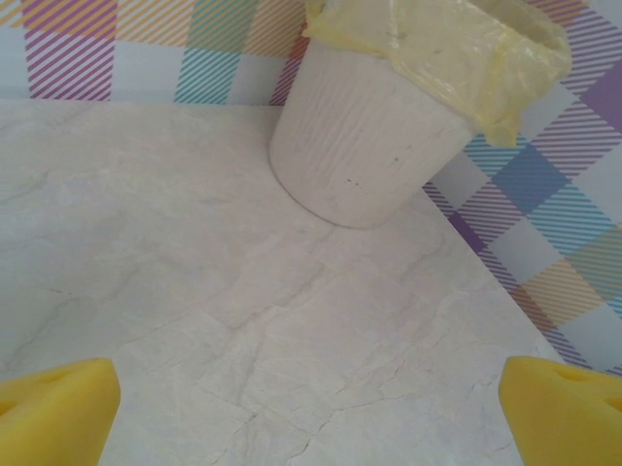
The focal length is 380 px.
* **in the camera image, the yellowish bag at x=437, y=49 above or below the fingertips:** above
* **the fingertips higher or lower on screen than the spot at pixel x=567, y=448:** higher
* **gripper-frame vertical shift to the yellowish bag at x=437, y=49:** up 0.073 meters
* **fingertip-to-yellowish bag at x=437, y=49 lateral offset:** right 0.118 meters
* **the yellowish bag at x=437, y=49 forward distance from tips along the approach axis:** 0.307 meters
